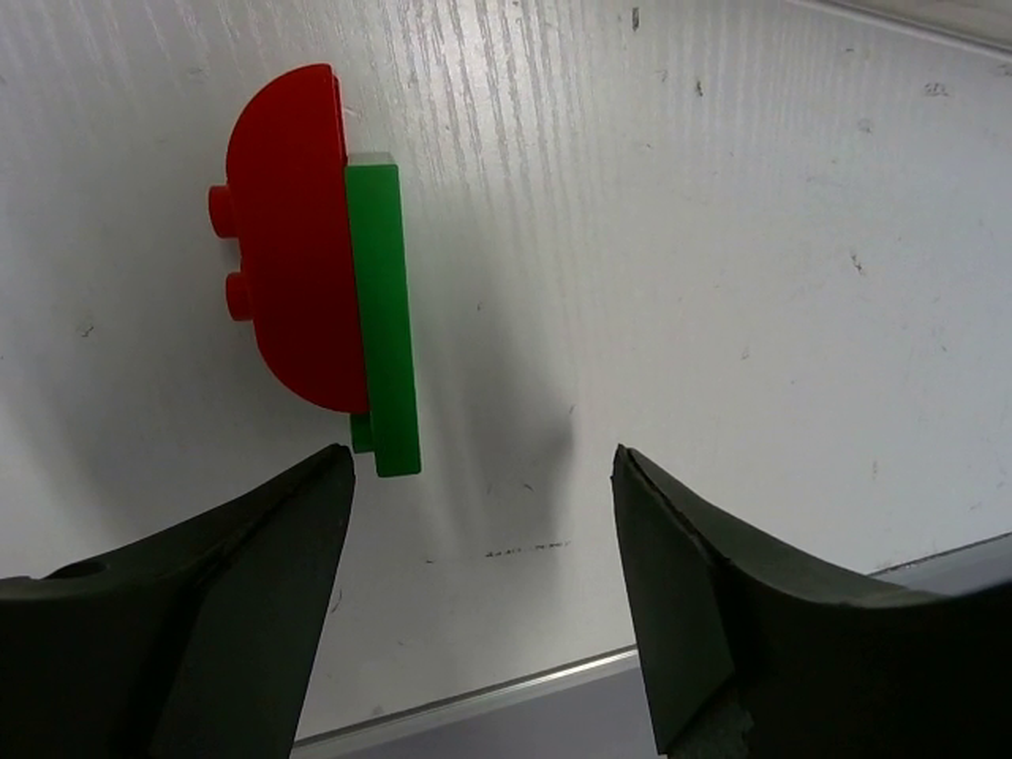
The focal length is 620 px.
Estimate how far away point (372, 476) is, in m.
0.17
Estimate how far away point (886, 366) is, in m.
0.19
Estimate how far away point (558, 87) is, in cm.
13.7
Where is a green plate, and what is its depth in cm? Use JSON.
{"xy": [385, 317], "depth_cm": 11.7}
